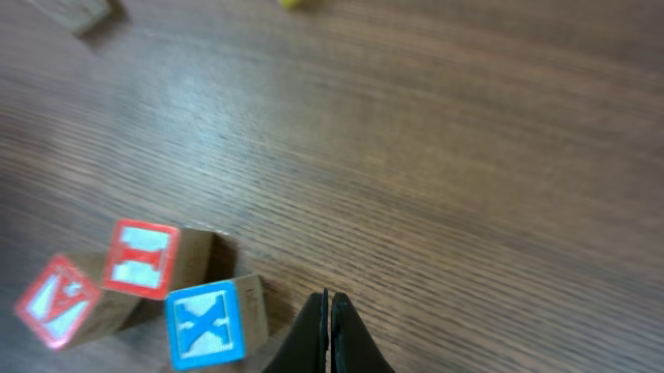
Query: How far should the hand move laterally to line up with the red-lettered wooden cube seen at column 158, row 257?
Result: left by 7.1 cm
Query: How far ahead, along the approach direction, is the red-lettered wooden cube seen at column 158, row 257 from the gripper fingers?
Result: roughly 4.1 cm
